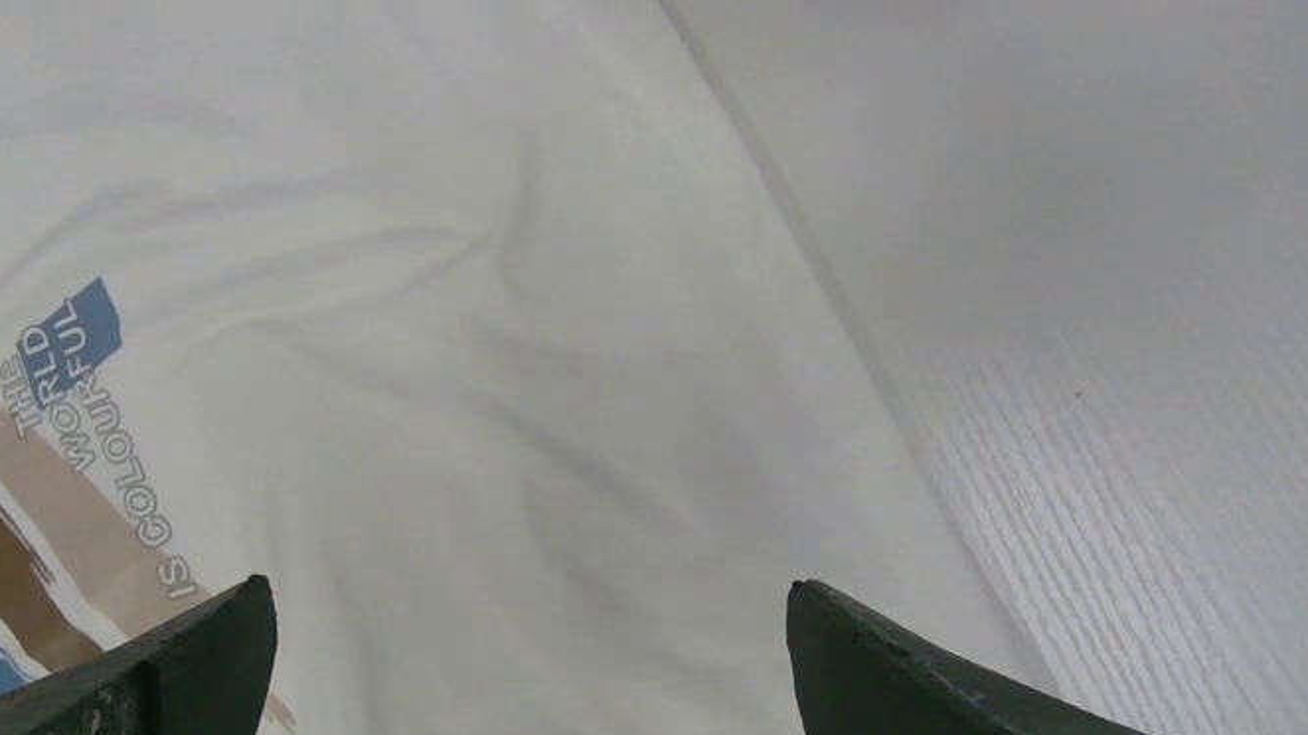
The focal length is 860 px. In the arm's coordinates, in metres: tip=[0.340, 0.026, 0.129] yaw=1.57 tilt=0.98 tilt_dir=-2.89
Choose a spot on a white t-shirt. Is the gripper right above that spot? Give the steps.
White t-shirt: pixel (303, 291)
Going straight down, the gripper lands at: (665, 571)
Gap right in the image ~ -0.125 m
Gap up in the image ~ 0.094 m
Image right, in the arm's axes = (cos(yaw), sin(yaw)) = (cos(1.57), sin(1.57)) = (0.001, 1.000)
Image up, in the arm's axes = (-sin(yaw), cos(yaw)) = (-1.000, 0.001)
Move = gap right * image right + gap up * image up = -0.125 * (0.001, 1.000) + 0.094 * (-1.000, 0.001) = (-0.094, -0.125) m
Goal = tip + move = (0.340, 0.026) + (-0.094, -0.125) = (0.246, -0.099) m
Distance to move = sqrt((-0.094)**2 + (-0.125)**2) = 0.156 m
Lined up (within 0.02 m)? 0.156 >= 0.02, so no
